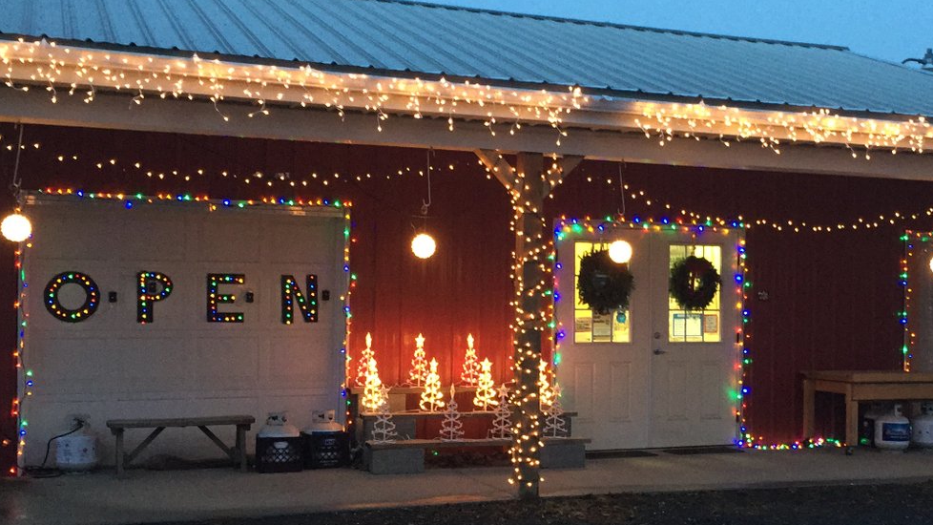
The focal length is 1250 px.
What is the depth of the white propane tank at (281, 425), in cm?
1049.2
